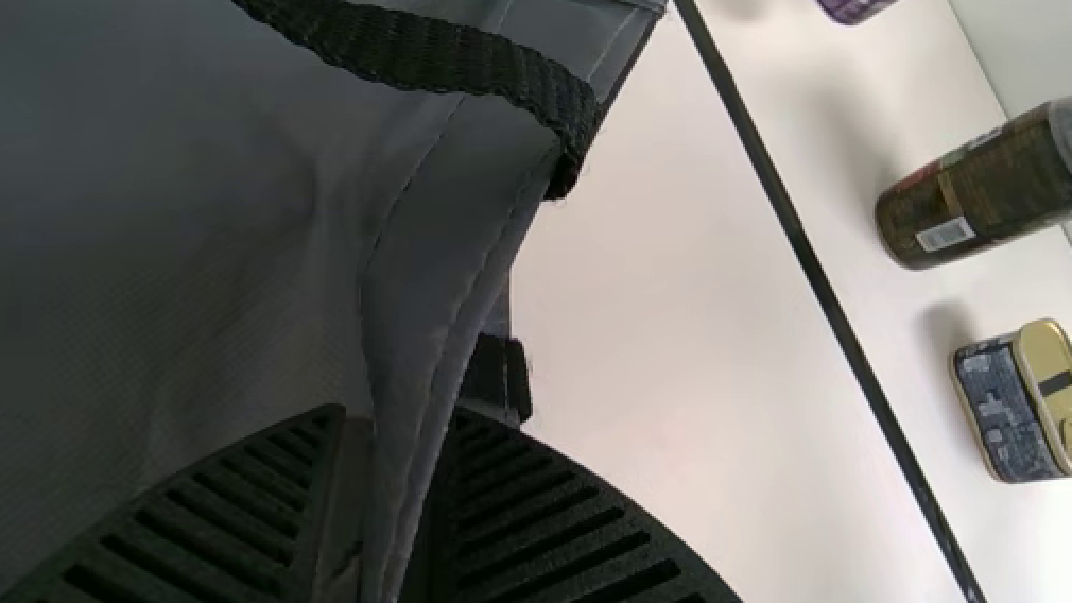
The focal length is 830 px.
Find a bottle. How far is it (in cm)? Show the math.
Pixel: (1053, 164)
Endpoints: (990, 133), (1027, 233)
Span in the image = √((1027 − 990)² + (233 − 133)²) = 107 px
Physical span ≈ 6.1 cm
Depth = focal length × physical span / span in the image = 830 × 6.1 / 107 = 47.3 cm
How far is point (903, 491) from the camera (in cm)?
49.6
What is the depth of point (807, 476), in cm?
46.3
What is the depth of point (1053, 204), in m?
0.446
